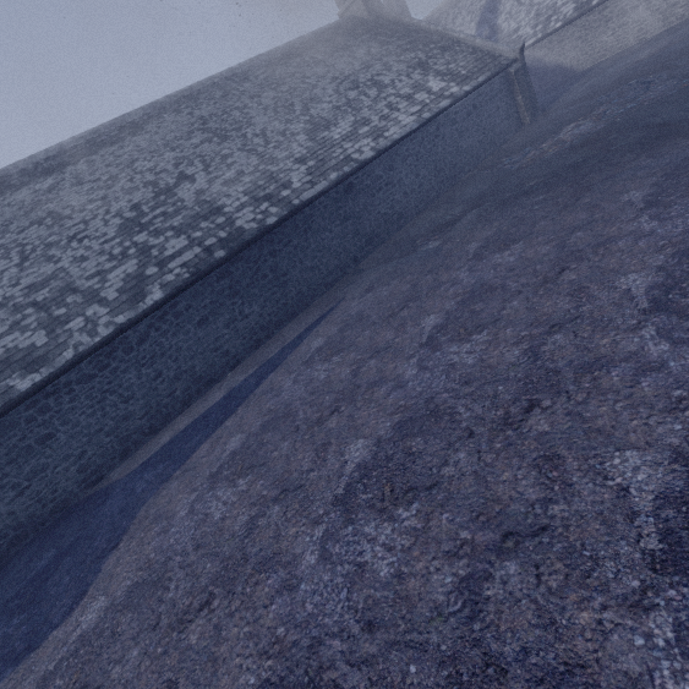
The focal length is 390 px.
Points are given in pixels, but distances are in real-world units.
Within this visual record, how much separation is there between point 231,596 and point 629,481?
14.8ft

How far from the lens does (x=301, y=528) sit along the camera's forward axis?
5.13 meters

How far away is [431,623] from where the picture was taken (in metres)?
3.45

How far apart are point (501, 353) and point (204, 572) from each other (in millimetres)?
5247

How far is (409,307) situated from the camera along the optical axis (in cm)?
898

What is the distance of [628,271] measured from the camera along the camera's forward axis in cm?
597

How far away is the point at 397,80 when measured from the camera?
680 inches

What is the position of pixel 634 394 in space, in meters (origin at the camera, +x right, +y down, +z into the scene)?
(3.07, 0.53, 4.23)

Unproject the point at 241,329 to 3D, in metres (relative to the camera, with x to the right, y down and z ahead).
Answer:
(-3.18, -0.46, 12.02)

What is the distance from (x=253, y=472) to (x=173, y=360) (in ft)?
18.4

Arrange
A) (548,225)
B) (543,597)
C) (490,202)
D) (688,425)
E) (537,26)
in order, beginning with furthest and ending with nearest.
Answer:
(537,26) → (490,202) → (548,225) → (688,425) → (543,597)

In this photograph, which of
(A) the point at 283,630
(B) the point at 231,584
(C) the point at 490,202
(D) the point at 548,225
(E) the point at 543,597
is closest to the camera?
(E) the point at 543,597

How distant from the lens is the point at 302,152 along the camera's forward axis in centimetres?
1424

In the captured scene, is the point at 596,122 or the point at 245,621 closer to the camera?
the point at 245,621

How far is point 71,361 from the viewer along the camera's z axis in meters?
9.44

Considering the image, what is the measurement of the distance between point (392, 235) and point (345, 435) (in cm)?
1071

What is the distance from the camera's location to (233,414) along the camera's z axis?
924 centimetres

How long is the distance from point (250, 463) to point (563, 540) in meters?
5.13

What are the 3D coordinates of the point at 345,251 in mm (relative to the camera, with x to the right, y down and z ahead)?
(36, -3351, 14008)

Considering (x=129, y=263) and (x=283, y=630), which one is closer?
(x=283, y=630)

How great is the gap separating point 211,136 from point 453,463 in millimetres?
15197

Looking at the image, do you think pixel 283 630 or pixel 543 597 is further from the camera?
pixel 283 630

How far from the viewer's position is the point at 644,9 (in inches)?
826
